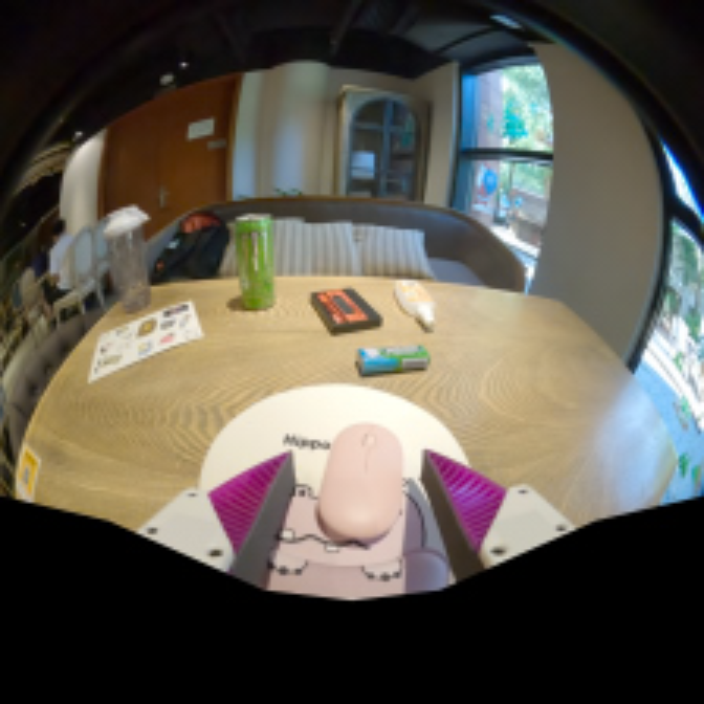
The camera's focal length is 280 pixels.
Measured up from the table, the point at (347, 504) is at two centimetres.
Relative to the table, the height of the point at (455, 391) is zero centimetres.
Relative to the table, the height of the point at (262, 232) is thirteen centimetres.
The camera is twenty-one centimetres above the table.
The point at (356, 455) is two centimetres above the table.
